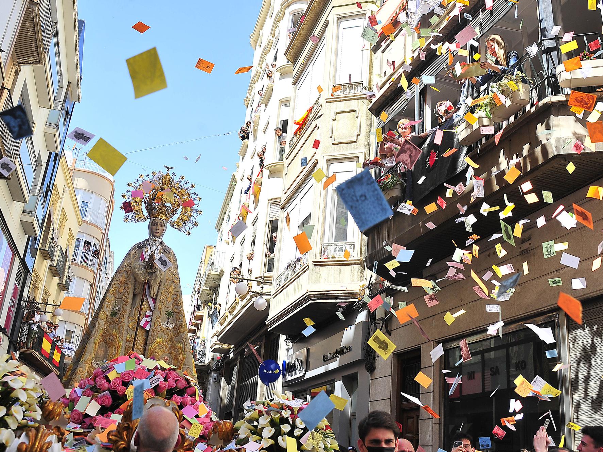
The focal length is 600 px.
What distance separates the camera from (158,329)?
17.4 feet

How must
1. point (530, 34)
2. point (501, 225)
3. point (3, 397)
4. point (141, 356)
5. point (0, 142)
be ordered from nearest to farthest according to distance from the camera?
point (3, 397) → point (141, 356) → point (501, 225) → point (530, 34) → point (0, 142)

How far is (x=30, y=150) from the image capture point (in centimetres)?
1707

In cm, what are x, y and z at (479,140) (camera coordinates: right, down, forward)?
(241, -116, 811)

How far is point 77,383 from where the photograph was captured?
461 cm

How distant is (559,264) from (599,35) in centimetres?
299

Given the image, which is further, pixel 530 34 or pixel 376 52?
pixel 376 52

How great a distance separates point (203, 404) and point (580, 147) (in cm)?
478

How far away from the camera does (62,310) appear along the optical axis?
34.3m

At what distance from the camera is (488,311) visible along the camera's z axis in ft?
26.3

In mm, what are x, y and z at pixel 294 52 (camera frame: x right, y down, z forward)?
(-221, -5422, 18882)

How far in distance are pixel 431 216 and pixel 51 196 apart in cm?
1918

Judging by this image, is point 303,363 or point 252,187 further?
point 252,187

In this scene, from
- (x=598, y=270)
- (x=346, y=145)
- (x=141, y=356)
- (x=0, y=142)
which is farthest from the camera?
(x=346, y=145)

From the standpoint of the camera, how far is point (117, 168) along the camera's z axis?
228 inches

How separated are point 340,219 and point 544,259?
647cm

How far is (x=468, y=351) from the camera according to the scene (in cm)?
848

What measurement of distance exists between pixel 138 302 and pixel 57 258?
82.6 ft

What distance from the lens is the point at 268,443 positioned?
325 cm

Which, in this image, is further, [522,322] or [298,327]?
[298,327]

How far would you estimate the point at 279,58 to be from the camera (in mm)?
23536

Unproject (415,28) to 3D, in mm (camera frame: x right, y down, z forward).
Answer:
(2138, -3697, 11219)

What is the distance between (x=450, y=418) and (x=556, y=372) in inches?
88.3
